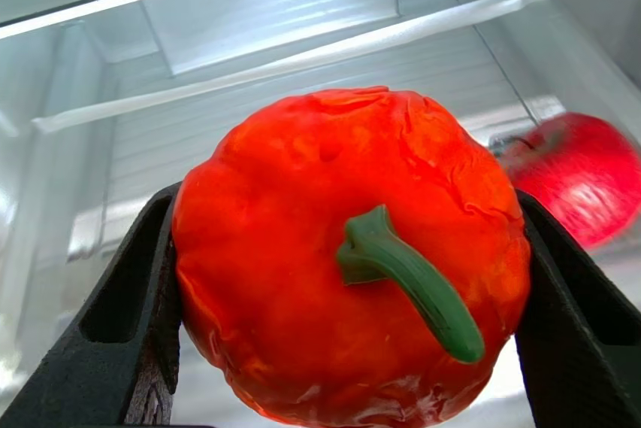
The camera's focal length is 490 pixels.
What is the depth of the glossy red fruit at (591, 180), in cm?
28.6
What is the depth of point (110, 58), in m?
0.541
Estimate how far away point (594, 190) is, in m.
0.282
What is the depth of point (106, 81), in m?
0.526
